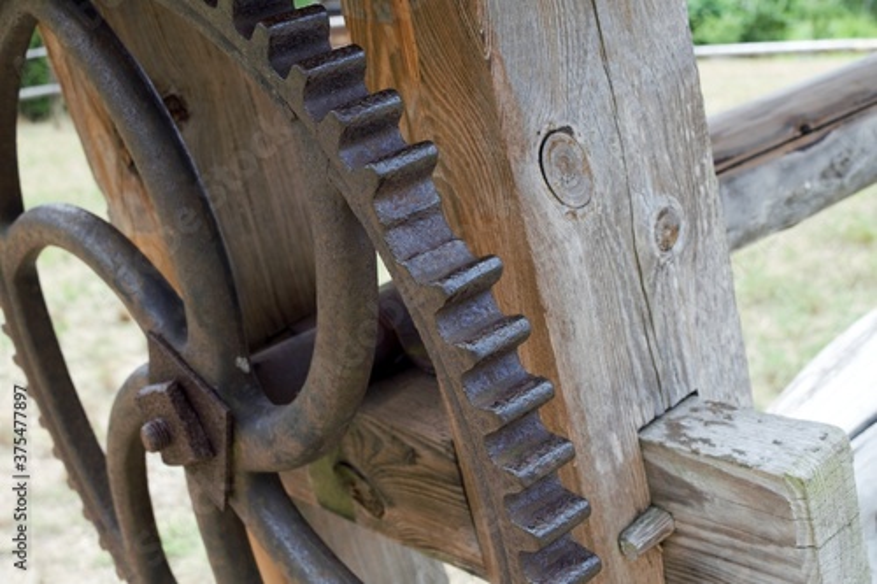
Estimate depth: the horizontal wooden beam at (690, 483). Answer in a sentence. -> I'd say 1.43 meters.
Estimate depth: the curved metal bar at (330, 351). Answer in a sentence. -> I'd say 1.38 meters.
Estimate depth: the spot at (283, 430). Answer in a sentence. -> I'd say 1.47 meters.
